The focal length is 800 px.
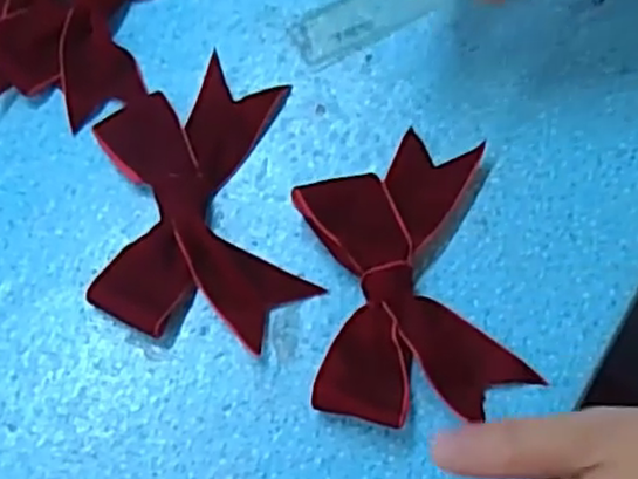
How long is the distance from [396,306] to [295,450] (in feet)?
0.242

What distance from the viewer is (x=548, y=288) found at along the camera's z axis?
1.161 feet

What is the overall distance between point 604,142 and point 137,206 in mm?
224

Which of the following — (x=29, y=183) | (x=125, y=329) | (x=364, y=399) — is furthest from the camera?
(x=29, y=183)

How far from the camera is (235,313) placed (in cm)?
35.3

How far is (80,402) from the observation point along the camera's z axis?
0.345m

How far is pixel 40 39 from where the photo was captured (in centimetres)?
41.4

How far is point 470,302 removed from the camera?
0.353m

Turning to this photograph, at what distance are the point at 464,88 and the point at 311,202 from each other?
104mm

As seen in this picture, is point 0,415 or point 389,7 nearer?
point 0,415

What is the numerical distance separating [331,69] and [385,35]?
0.111 feet

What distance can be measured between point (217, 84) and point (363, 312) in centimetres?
14.2

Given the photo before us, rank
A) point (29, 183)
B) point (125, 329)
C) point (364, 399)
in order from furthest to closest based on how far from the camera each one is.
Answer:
point (29, 183), point (125, 329), point (364, 399)

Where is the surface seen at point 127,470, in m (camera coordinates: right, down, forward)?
(-0.079, 0.096, 0.331)

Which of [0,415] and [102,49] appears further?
[102,49]

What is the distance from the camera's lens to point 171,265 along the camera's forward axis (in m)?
0.363

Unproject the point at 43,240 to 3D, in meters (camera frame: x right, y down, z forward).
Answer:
(-0.129, 0.001, 0.380)

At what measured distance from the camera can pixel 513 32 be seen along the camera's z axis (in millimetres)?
412

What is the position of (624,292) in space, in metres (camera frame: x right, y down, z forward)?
(0.134, 0.023, 0.351)

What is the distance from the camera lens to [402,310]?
13.53 inches

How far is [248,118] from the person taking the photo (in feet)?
1.317

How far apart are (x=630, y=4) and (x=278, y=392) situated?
26.6 centimetres

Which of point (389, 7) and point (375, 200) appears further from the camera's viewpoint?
point (389, 7)
